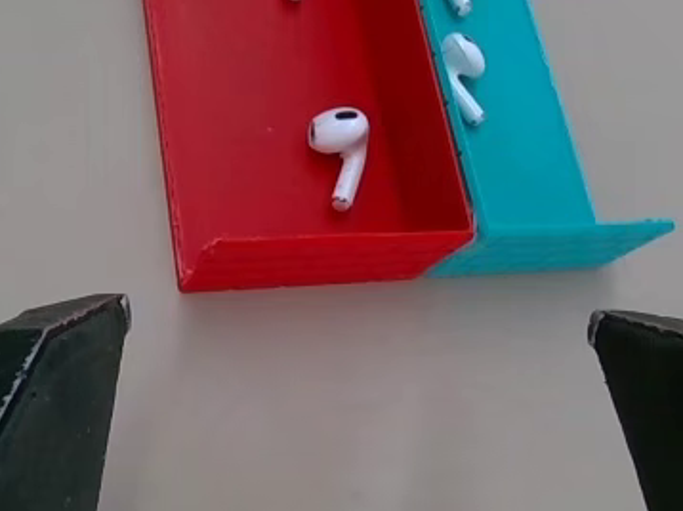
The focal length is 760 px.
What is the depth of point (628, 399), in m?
0.10
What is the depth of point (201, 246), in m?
0.20
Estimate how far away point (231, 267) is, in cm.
18.4
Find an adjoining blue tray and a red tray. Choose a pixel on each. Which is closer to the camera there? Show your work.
Adjoining blue tray: pixel (525, 187), depth ≈ 24.9 cm
Red tray: pixel (247, 60), depth ≈ 22.6 cm
Comparison: 22.6 < 24.9
Closer to the camera: red tray
